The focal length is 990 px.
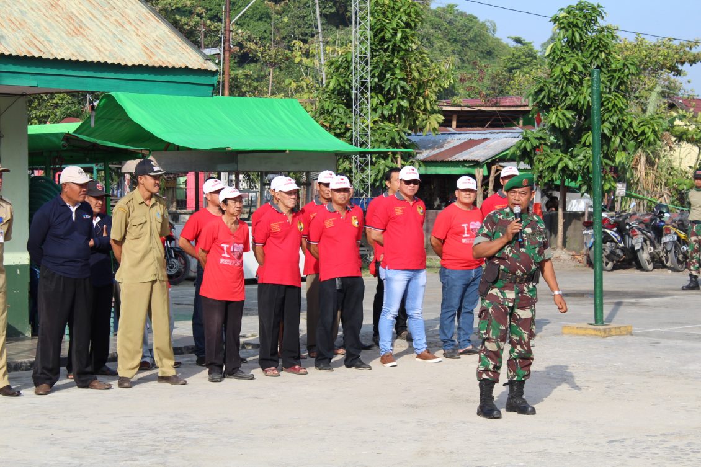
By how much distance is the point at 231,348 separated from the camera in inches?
352

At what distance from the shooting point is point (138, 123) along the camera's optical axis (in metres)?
12.8

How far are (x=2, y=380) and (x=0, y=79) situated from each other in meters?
3.56

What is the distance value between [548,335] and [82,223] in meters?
5.62

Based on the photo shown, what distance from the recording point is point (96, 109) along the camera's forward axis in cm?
1289

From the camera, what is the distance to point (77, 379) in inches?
333

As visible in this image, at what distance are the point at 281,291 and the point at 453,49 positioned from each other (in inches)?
2538

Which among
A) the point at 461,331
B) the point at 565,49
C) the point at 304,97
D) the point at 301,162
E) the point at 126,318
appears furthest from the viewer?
the point at 304,97

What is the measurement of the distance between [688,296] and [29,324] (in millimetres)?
10245

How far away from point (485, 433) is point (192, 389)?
292 cm

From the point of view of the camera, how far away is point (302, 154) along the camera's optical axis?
16.8 meters

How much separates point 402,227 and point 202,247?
2032 mm

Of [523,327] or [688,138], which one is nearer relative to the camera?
[523,327]

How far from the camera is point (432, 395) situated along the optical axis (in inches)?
320

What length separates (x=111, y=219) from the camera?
363 inches

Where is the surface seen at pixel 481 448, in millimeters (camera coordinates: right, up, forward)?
(829, -1356, 6223)

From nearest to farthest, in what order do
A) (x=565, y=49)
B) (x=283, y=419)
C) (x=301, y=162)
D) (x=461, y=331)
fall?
(x=283, y=419), (x=461, y=331), (x=301, y=162), (x=565, y=49)

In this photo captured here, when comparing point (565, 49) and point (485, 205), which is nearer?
point (485, 205)

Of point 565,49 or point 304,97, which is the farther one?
point 304,97

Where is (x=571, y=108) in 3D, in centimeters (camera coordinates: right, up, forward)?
(503, 284, 2247)

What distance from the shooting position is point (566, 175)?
73.2 feet

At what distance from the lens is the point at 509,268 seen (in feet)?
23.4

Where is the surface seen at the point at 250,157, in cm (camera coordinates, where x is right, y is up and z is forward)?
(-165, 125, 1627)
